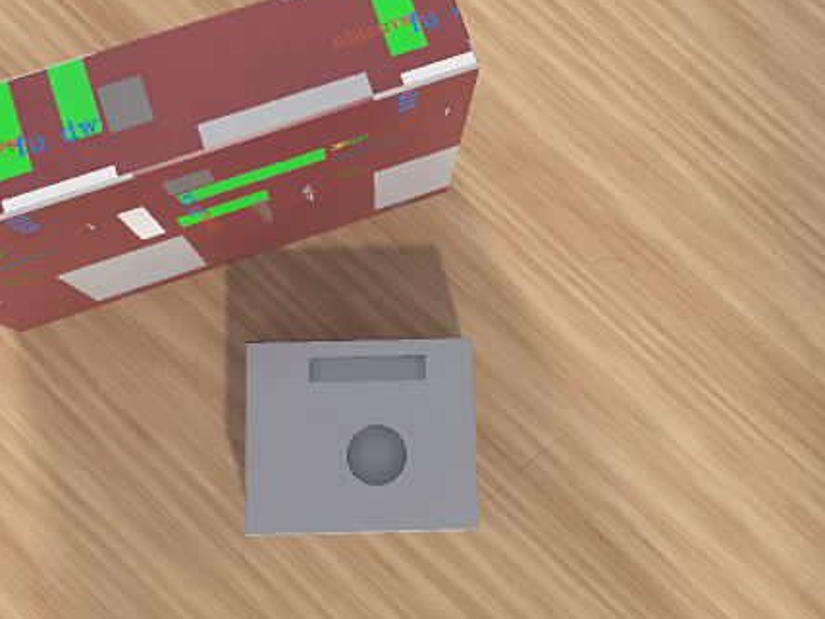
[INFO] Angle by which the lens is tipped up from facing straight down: 10 deg
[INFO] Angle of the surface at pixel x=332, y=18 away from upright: 90 deg
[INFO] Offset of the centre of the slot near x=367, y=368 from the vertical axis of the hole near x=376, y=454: 2.6 centimeters
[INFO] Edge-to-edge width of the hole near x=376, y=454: 1.8 centimeters
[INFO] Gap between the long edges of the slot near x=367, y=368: 0.8 centimeters
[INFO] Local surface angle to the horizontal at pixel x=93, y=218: 90 deg
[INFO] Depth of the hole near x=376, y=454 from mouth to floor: 1.4 centimeters
